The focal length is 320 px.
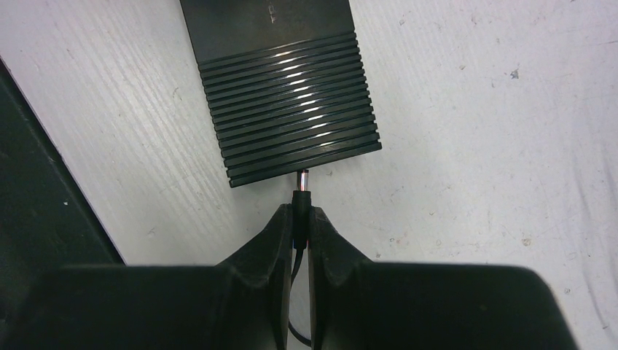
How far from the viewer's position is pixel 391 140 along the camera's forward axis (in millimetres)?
162

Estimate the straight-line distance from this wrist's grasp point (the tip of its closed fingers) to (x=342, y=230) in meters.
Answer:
0.028

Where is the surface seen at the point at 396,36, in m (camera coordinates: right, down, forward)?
(0.045, -0.069, 0.158)

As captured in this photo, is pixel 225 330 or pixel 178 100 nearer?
pixel 225 330

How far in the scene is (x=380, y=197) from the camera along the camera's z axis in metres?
0.164

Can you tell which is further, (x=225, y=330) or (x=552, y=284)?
(x=552, y=284)

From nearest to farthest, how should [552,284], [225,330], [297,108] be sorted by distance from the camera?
[225,330] < [297,108] < [552,284]

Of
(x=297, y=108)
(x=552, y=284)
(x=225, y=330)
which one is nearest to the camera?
(x=225, y=330)

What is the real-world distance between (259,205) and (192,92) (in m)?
0.062

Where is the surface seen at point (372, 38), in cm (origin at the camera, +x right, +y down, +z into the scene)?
(3.2, -6.7, 15.6)

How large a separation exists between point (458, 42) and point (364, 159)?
78mm

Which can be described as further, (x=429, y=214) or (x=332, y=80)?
(x=429, y=214)

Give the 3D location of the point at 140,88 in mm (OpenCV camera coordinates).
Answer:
(-76, -39, 143)

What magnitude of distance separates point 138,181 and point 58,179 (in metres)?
0.035

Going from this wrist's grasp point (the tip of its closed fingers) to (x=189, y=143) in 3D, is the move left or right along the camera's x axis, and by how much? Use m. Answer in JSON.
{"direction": "left", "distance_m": 0.052}

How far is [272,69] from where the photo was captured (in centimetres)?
12.9

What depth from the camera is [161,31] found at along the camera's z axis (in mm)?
142

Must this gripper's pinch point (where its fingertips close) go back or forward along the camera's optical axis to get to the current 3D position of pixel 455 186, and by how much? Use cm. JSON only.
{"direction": "forward", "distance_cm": 2.0}

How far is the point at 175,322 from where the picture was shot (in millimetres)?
30

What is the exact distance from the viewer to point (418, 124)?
163mm

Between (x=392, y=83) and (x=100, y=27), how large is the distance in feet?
0.453

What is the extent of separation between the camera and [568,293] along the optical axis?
7.33 inches

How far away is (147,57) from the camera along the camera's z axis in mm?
143

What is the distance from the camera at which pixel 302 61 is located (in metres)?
0.129

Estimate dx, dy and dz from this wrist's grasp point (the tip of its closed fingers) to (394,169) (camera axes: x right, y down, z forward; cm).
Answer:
(4.9, -2.1, 1.4)

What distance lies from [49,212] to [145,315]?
0.496 ft

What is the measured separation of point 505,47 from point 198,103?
16.1cm
